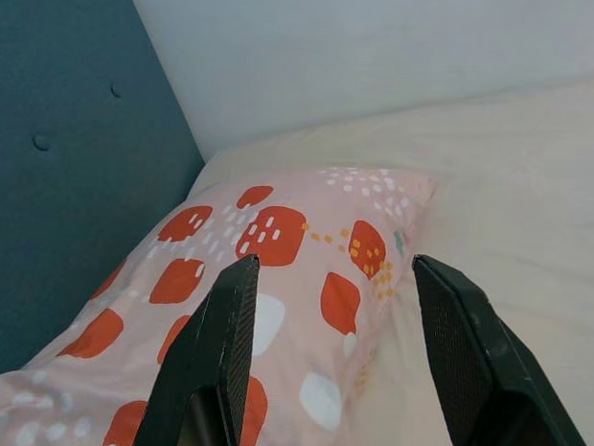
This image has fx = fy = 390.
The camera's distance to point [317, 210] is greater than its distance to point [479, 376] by 0.364 m.
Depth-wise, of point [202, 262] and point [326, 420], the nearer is point [326, 420].
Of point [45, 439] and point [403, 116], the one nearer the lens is point [45, 439].
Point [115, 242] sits 0.604 m from the camera.
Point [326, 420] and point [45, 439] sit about 0.206 m from each other.
